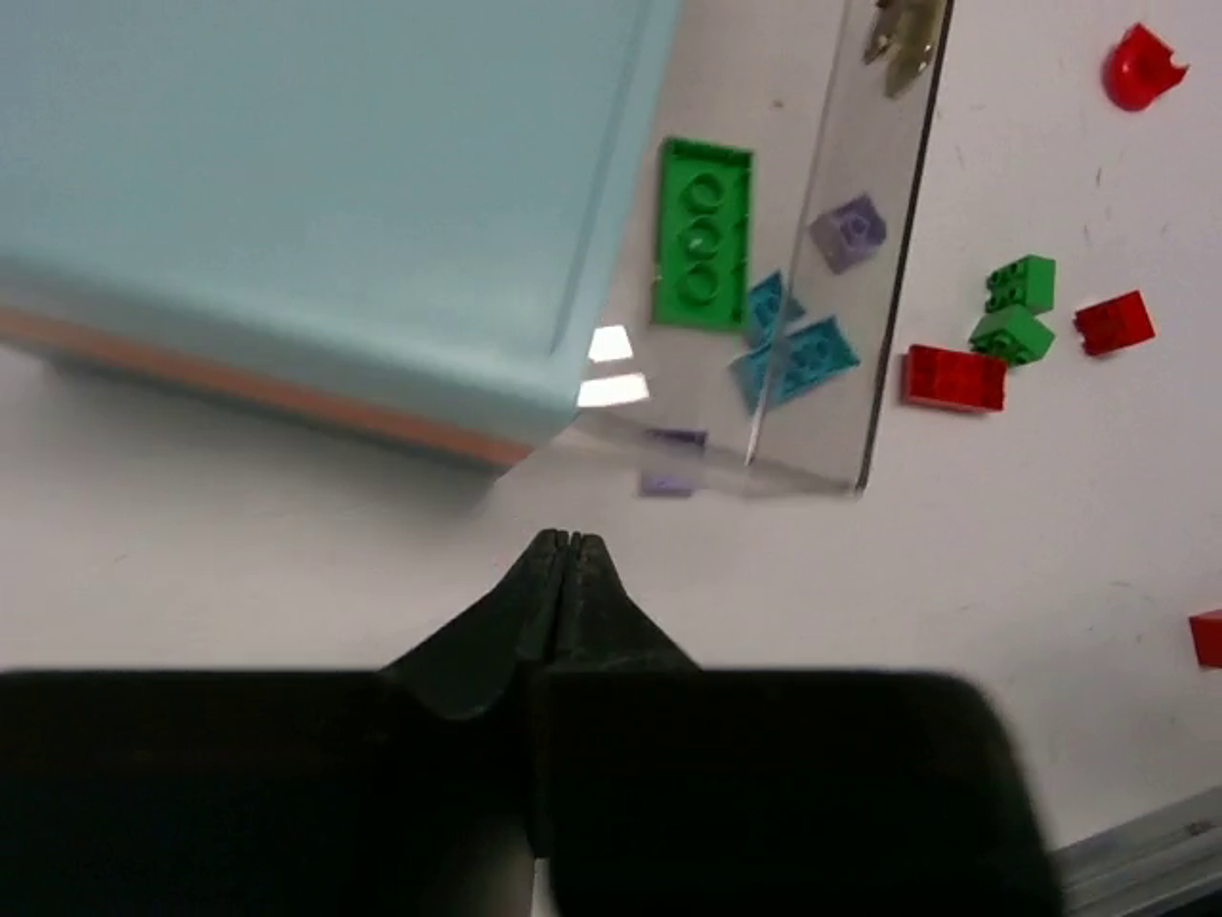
Question: Would you need to subtract from the small green brick at 1012,335's x-coordinate to reach the centre's x?
Answer: Yes

Question: Suppose the red lego at 1110,325 and the green lego at 707,180 swapped spots. In the image, which side of the green lego at 707,180 would the red lego at 1110,325 then be on: left or right?
Answer: Left

Question: If you had to point to where the red lego at 1110,325 is, would you point right or left of centre?
Answer: Right

Question: If you index the photo as a matrix with rows counted from the top, does the green lego at 707,180 sit in an earlier row than the small green brick at 1012,335?
Answer: Yes

Question: In a depth visualization where nearer surfaces are drawn brighter, which would appear darker, the red lego at 1110,325 or the green lego at 707,180?
Answer: The red lego

Question: Which direction, right or left, must x grow across the image so that the green lego at 707,180 gets a smaller x than the small green brick at 1012,335?
Answer: Right

